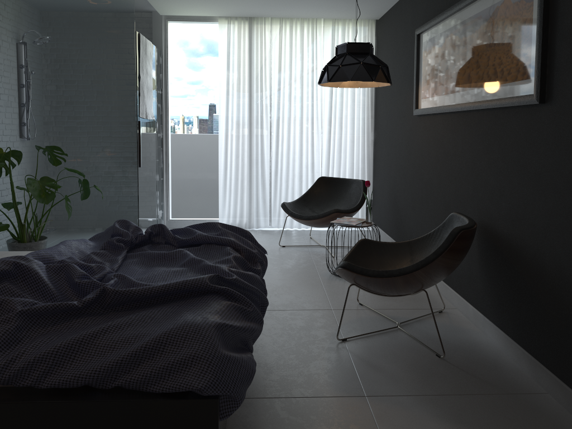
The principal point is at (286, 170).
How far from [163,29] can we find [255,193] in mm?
2190

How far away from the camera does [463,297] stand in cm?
326

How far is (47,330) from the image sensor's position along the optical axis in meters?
1.76

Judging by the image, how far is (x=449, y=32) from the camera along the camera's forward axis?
351cm

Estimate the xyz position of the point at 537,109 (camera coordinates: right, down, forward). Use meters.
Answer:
(1.22, -0.30, 2.40)

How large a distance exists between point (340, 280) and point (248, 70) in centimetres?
285

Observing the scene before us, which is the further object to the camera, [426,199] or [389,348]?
[426,199]

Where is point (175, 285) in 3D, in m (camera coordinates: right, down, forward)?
(-0.44, 0.45, 1.95)

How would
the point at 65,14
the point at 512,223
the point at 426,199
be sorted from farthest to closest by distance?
the point at 65,14
the point at 426,199
the point at 512,223

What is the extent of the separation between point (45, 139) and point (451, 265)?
149 inches

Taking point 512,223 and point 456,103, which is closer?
point 512,223

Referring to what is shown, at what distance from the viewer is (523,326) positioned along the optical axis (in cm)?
251

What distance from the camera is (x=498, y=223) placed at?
2.78m

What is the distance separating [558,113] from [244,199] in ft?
13.4

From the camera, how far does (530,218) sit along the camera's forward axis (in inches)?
96.6

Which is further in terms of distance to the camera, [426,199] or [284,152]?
[284,152]

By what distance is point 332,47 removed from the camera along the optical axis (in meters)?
5.75

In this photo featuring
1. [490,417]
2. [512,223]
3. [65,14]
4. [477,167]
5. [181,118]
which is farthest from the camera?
[181,118]

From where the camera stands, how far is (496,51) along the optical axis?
2808 millimetres

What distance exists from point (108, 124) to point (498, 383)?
380 centimetres

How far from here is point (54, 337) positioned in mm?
1718

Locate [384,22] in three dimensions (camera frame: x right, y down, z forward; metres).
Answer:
(1.08, -1.63, 5.42)

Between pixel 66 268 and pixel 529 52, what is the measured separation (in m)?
2.40
